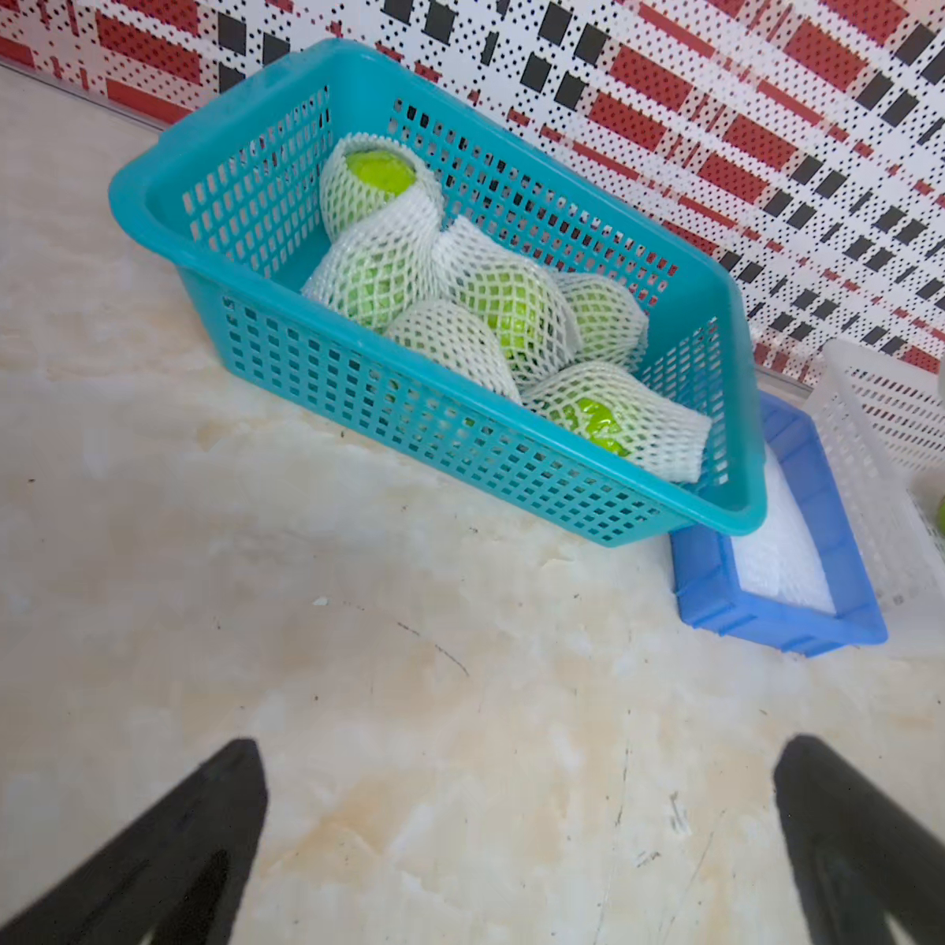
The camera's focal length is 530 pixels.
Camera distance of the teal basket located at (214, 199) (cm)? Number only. 28.0
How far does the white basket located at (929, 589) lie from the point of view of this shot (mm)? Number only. 344
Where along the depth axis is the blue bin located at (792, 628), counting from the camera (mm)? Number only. 333
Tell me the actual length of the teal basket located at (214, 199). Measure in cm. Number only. 35.4
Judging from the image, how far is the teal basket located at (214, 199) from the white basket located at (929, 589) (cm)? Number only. 47.8
